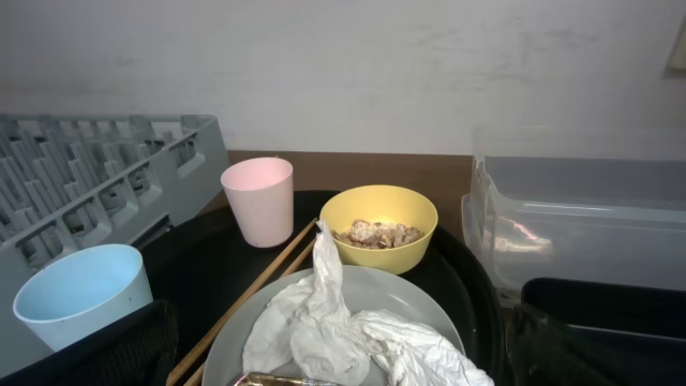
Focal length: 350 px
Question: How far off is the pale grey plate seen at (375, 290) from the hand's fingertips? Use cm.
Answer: approx. 23.8 cm

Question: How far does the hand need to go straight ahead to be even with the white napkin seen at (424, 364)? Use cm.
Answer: approx. 9.9 cm

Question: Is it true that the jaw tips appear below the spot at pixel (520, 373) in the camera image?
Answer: nope

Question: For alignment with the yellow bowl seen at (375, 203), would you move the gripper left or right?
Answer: right

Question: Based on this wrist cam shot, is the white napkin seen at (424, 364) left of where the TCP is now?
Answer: nope

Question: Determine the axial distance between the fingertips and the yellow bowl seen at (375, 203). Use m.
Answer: approx. 0.300 m

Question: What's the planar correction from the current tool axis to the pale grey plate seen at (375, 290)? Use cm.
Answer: right 3.2 cm; down 14.6 cm

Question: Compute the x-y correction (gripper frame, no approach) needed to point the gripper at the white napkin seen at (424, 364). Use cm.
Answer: right 5.9 cm; down 13.9 cm

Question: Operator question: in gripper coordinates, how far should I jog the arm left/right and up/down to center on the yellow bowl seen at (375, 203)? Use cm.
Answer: right 4.0 cm; down 11.3 cm

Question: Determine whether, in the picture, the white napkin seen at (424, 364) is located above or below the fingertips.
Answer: below

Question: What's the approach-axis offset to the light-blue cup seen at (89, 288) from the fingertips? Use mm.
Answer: approx. 140 mm

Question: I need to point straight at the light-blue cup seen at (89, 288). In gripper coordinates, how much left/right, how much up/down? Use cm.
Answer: left 19.6 cm; down 10.9 cm

